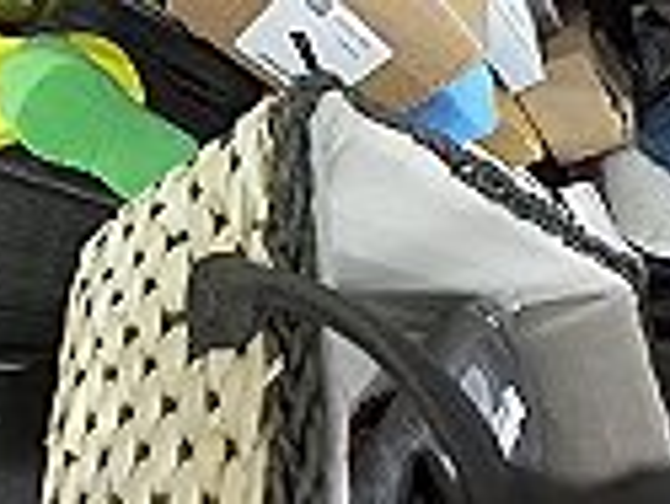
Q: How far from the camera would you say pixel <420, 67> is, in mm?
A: Estimated at 319 millimetres.
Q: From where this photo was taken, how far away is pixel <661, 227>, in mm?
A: Pixel <661, 227> sits about 521 millimetres away.
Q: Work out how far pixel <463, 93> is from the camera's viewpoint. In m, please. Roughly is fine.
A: That's 0.42 metres.
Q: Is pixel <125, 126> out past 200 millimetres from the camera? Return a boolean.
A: true
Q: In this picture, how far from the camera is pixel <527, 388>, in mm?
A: That's 412 millimetres.
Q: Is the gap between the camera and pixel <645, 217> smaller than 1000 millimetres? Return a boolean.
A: true
